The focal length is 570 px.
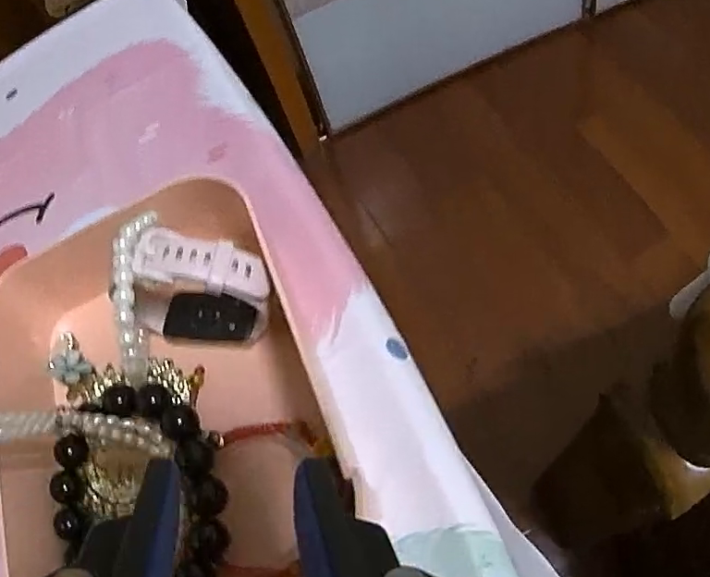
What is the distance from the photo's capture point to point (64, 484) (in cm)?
19.5

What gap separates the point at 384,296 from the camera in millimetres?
999

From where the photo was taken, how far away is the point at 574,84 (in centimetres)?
116.4

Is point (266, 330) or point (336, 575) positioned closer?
point (336, 575)

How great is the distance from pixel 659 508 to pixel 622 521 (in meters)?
0.084

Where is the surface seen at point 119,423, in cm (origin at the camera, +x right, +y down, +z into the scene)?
(-9.1, 5.3, 20.2)

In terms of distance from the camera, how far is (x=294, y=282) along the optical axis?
245mm

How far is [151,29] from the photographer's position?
1.258 ft

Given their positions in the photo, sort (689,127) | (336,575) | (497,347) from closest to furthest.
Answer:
1. (336,575)
2. (497,347)
3. (689,127)

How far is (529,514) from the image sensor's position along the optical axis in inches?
30.41

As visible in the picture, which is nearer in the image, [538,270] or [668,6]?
[538,270]

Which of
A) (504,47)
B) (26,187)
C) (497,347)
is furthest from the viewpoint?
(504,47)

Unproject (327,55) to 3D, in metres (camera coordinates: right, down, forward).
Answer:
(-0.037, -0.444, 1.020)

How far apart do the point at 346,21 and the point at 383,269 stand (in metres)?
0.467

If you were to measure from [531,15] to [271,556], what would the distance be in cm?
130.0

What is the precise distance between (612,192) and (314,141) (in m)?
0.615

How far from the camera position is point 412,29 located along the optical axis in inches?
41.63

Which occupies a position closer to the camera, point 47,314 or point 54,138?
point 47,314

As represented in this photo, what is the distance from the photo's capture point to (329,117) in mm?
1147

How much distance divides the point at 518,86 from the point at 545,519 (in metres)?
0.893

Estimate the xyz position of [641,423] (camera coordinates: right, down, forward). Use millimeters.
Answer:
(220, 94, 380)

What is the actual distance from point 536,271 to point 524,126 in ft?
1.146

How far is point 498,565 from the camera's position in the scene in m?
0.174
